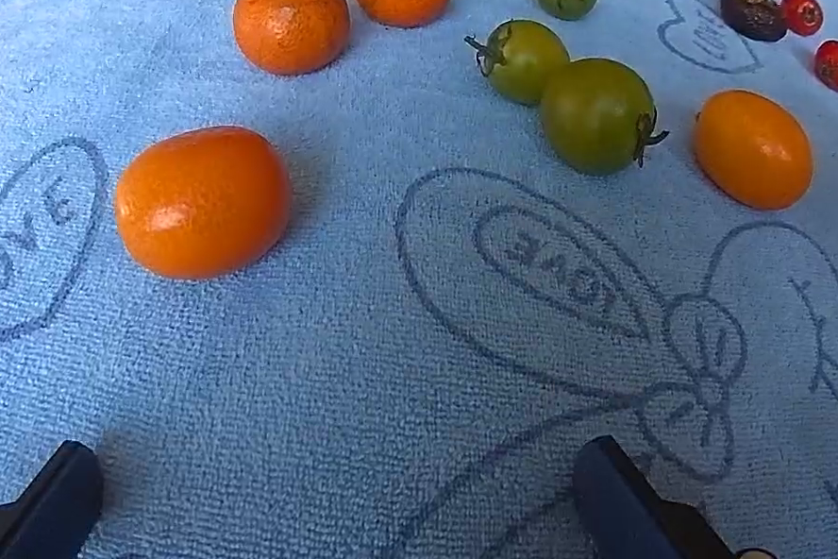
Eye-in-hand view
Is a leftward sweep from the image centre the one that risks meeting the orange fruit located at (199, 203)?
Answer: yes
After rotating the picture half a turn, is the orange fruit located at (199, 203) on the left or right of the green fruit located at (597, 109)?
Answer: right
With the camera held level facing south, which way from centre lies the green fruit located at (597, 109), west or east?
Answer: west
